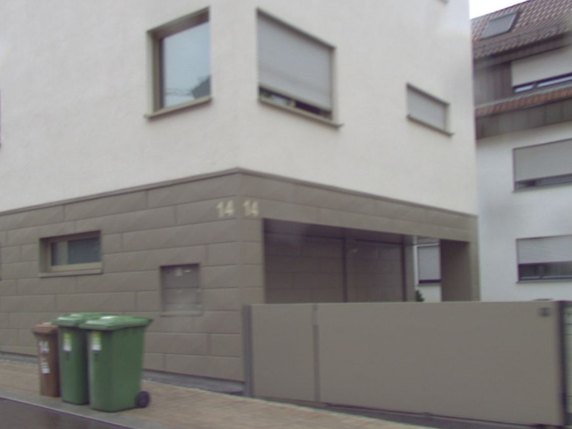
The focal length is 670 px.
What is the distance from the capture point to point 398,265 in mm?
15962

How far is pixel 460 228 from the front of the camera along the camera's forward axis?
14851mm

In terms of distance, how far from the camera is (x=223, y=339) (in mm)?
8853

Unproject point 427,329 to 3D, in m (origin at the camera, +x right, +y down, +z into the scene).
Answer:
(1.50, 1.20, 7.15)

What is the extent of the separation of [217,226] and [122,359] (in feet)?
7.83

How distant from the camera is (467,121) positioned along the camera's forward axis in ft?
51.4

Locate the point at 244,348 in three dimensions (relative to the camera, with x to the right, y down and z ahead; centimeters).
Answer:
(-54, 170, 865)

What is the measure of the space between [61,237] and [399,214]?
603cm

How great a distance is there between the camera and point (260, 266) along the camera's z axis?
29.8 feet

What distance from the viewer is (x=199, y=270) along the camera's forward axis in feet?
30.5

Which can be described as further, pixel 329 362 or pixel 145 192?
pixel 145 192

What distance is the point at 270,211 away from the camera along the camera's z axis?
9380mm

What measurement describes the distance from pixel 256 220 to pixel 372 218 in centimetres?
319

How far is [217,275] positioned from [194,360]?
3.96 feet

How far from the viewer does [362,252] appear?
14.7 meters

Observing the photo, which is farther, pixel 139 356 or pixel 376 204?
pixel 376 204

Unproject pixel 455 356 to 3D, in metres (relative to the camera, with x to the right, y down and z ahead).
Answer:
(1.75, 1.43, 6.95)

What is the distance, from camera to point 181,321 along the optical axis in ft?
30.6

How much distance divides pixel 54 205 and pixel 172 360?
147 inches

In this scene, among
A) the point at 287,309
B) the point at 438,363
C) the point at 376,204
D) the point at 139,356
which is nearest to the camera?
the point at 438,363

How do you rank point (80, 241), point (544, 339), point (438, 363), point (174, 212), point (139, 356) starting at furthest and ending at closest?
point (80, 241)
point (174, 212)
point (139, 356)
point (438, 363)
point (544, 339)

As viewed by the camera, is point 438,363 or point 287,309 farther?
point 287,309

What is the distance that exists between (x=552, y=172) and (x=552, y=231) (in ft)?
5.83
